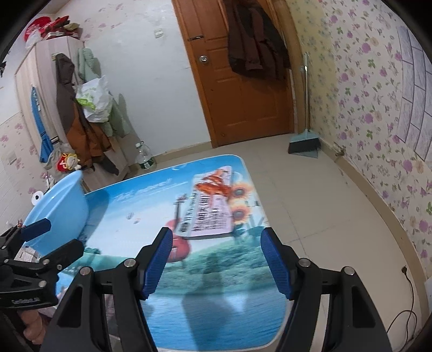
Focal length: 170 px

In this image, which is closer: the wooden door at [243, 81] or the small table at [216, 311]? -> The small table sits closer.
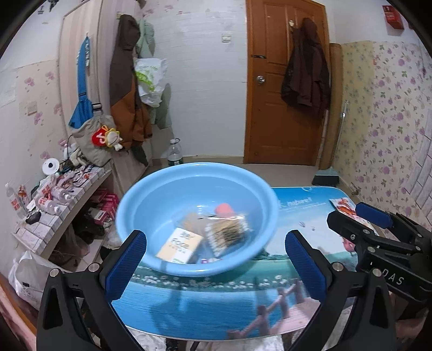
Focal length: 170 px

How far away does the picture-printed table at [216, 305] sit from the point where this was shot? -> Somewhere near 18.9 centimeters.
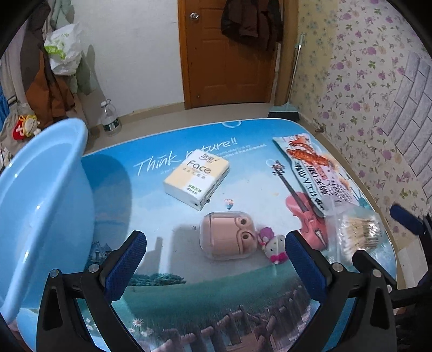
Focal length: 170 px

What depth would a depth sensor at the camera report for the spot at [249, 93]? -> Maybe 146.3 centimeters.
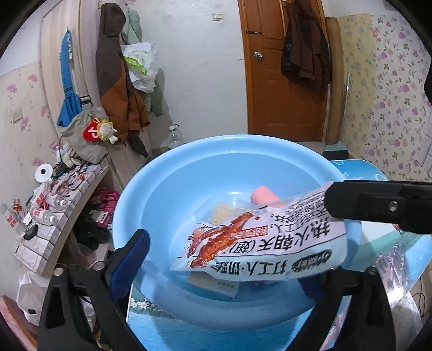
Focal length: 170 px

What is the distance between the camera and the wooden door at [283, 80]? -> About 122.7 centimeters from the camera.
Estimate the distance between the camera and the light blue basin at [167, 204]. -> I'd estimate 21.9 centimeters.
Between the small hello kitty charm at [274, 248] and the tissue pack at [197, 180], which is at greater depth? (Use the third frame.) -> Looks like the tissue pack.
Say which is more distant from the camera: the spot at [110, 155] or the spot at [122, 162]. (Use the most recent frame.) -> The spot at [122, 162] is further away.
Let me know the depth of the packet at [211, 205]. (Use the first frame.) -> The packet at [211, 205] sits about 23.8 centimeters away.
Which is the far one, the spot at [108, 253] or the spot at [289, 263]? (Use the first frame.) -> the spot at [108, 253]
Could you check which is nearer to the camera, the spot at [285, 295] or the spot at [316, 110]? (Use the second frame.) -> The closer one is the spot at [285, 295].
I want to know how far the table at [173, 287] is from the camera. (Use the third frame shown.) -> It's 11.7 centimeters away.
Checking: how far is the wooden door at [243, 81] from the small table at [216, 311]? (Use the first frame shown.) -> The distance is about 157.5 centimeters.
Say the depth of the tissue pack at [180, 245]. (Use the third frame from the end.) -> It's roughly 22.6 centimeters from the lens.
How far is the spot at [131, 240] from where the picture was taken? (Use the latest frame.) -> It's 8.7 centimeters away.
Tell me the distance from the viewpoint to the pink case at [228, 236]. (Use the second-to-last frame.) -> That's 12.5 centimeters.
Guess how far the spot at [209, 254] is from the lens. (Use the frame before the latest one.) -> The depth is 12.2 centimeters.
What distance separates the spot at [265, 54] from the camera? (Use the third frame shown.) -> Somewhere near 114.5 centimeters.
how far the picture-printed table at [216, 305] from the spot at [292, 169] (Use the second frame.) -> It comes to 173.6 centimeters.
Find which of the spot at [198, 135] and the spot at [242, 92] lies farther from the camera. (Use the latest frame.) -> That's the spot at [198, 135].
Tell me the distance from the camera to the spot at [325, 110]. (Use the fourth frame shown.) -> Estimated at 137.2 centimeters.
